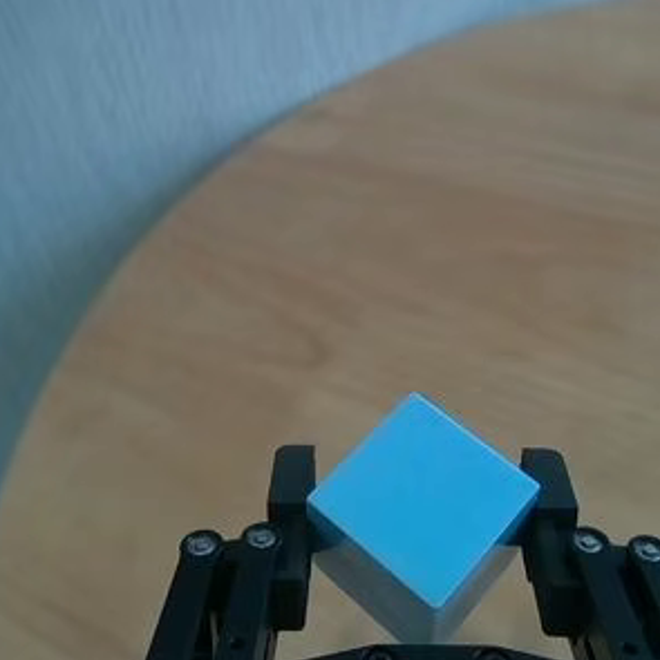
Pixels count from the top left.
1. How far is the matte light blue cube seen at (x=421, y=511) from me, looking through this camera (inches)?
~6.1 in
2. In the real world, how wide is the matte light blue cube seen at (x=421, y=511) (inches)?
~1.4 in
